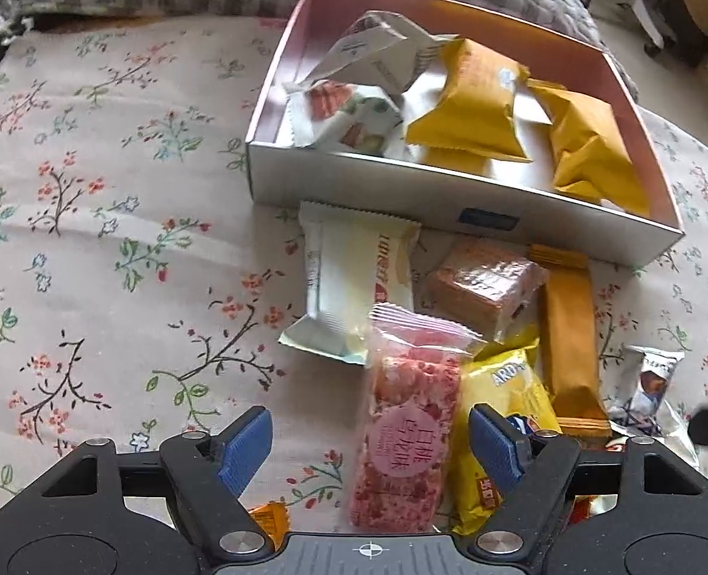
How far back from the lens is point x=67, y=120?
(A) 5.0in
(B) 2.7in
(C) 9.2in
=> (C)
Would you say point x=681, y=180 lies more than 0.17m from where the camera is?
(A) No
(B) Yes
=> (B)
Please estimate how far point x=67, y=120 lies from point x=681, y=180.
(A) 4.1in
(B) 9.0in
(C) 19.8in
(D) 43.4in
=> (C)
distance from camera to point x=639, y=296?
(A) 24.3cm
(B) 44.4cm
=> (A)
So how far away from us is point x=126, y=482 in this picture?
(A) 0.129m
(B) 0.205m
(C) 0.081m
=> (C)
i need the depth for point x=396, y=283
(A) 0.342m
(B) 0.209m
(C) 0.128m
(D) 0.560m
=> (B)
